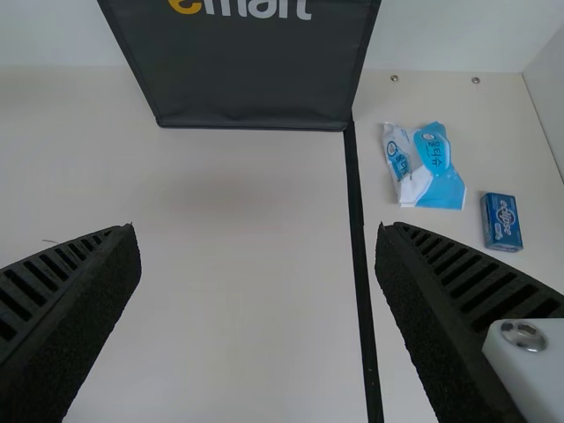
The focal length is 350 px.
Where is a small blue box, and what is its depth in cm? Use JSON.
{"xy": [500, 222], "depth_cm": 45.5}
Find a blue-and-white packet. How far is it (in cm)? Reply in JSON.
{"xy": [424, 168], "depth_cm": 44.1}
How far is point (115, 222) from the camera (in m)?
0.465
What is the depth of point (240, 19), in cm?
37.1
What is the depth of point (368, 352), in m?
0.401
